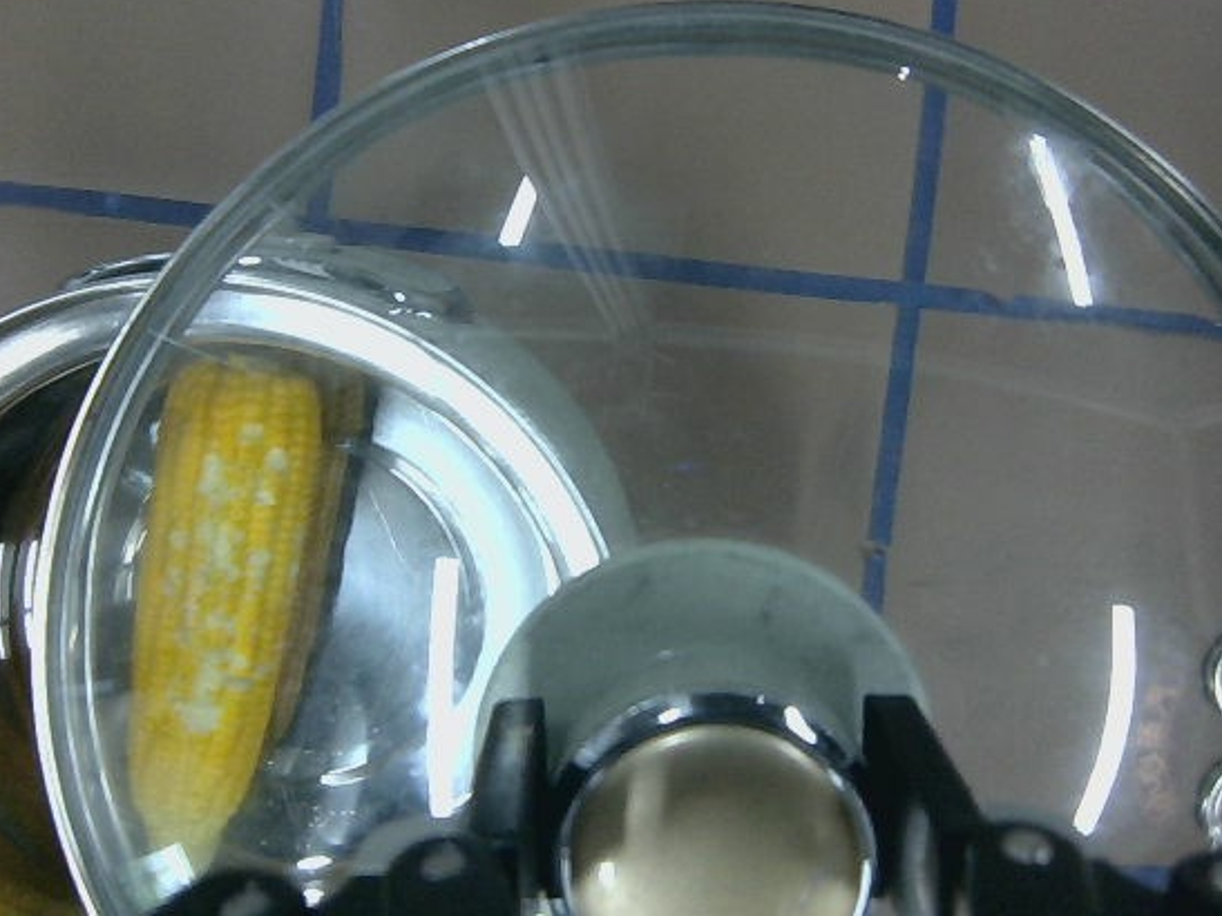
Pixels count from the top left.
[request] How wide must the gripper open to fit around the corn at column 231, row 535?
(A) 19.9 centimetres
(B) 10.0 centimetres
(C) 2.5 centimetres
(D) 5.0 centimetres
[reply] (D)
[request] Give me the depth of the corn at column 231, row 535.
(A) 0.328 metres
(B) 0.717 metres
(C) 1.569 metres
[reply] (A)
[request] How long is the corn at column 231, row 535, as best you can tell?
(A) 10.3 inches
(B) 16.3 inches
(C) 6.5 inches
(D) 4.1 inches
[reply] (C)
